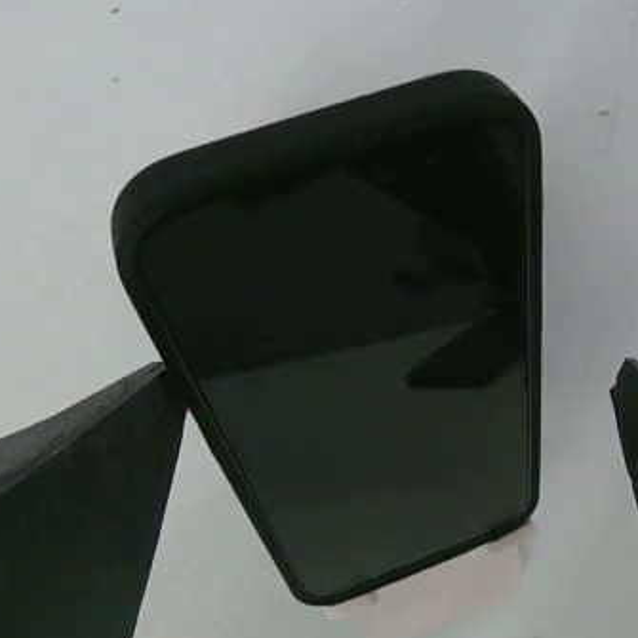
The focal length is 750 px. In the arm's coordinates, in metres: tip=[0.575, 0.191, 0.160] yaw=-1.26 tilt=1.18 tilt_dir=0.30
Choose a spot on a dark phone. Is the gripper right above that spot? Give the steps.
Dark phone: at (330, 267)
Going straight down, the gripper lands at: (397, 382)
Error right in the picture ~ -0.013 m
Error up in the picture ~ 0.016 m
Picture right, in the arm's axes = (cos(yaw), sin(yaw)) = (cos(-1.26), sin(-1.26)) = (0.306, -0.952)
Picture up, in the arm's axes = (-sin(yaw), cos(yaw)) = (0.952, 0.306)
Move = error right * picture right + error up * picture up = -0.013 * (0.306, -0.952) + 0.016 * (0.952, 0.306) = (0.011, 0.017) m
Goal = tip + move = (0.575, 0.191) + (0.011, 0.017) = (0.586, 0.208) m
Length of the move = sqrt(0.011**2 + 0.017**2) = 0.02025 m
Lined up (within 0.02 m)? 0.02025 >= 0.02, so no
